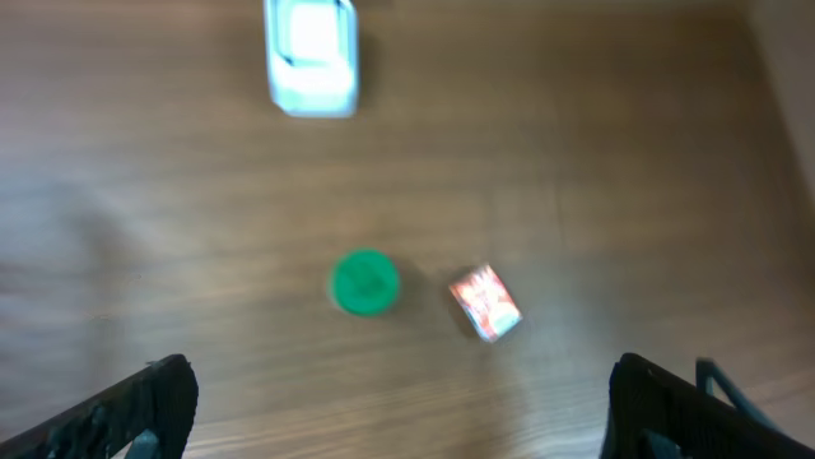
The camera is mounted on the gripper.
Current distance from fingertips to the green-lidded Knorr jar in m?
About 0.319m

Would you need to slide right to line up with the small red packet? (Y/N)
Y

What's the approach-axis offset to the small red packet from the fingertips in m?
About 0.337m

